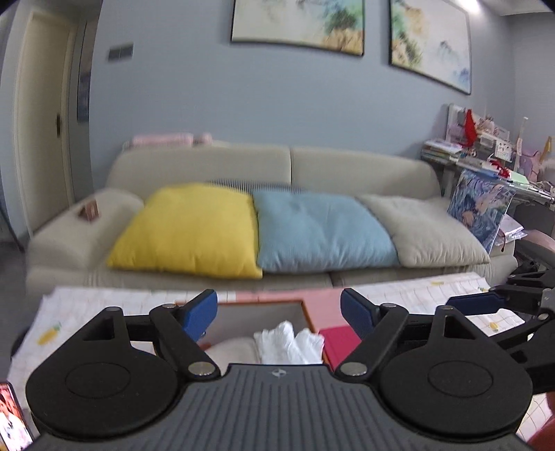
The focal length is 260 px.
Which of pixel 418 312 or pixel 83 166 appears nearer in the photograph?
pixel 418 312

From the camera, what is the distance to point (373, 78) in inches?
52.59

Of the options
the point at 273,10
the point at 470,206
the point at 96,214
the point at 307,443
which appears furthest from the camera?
the point at 273,10

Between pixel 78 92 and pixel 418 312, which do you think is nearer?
pixel 418 312

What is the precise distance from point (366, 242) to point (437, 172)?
4.024ft

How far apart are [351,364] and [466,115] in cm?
208.0

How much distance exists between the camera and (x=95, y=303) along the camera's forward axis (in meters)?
0.494

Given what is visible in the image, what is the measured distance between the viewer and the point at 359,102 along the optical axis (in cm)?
139.1

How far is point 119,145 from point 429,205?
1.694 meters

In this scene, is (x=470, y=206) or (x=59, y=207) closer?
(x=470, y=206)

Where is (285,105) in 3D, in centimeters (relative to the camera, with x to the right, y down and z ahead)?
(4.0, -72.0, 134.9)

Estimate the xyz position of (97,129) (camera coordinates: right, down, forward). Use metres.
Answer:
(-1.117, -0.635, 1.219)

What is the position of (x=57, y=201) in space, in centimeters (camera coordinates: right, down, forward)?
(-237.1, -33.0, 200.7)

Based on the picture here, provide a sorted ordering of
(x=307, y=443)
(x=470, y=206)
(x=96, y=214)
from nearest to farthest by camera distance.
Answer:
(x=307, y=443) < (x=96, y=214) < (x=470, y=206)

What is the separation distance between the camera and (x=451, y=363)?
53 millimetres

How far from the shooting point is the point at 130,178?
3.842ft

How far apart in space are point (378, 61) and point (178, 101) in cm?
124.7

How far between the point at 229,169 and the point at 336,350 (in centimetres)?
110.8

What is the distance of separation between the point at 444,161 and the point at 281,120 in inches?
41.31

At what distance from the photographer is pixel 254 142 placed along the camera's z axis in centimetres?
140.8

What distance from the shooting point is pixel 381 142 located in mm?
1505

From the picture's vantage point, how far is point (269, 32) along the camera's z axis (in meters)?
1.139

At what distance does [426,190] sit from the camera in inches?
56.24
